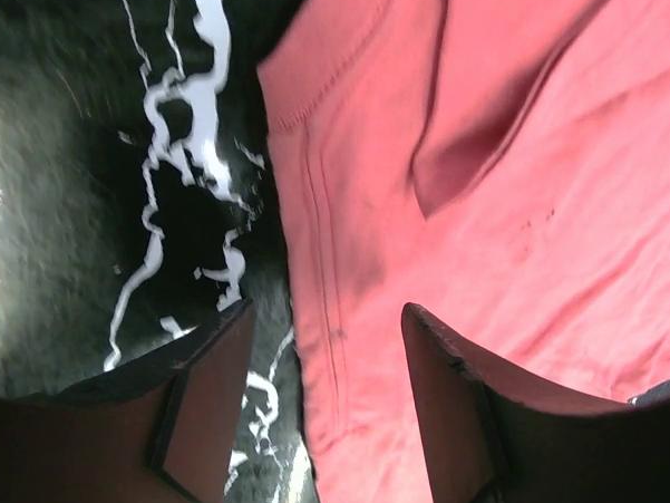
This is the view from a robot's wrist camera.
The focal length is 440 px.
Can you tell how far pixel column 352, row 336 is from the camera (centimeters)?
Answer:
17.1cm.
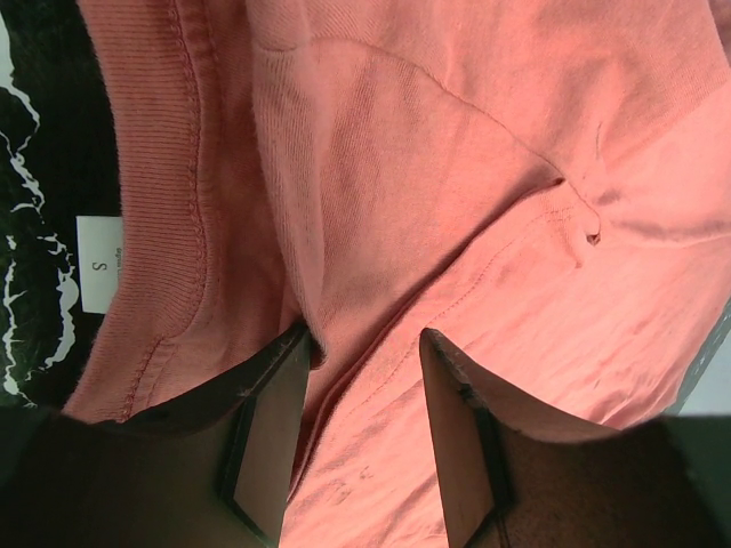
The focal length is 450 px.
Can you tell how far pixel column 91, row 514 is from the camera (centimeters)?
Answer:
4.2cm.
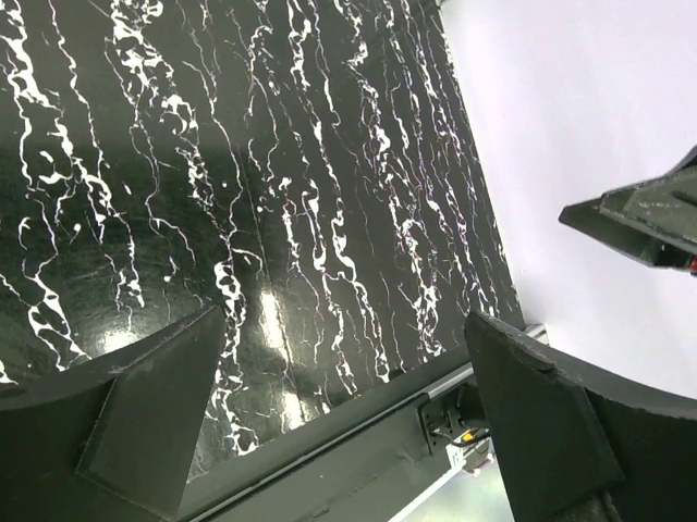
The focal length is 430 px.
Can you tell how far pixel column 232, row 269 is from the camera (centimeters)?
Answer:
46.8cm.
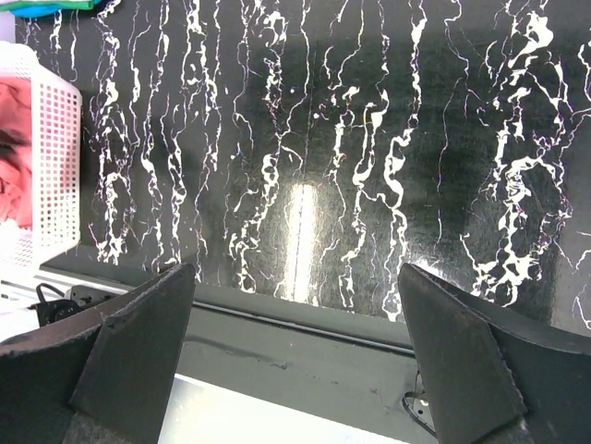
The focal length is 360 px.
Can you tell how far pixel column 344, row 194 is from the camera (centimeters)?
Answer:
47.5cm.
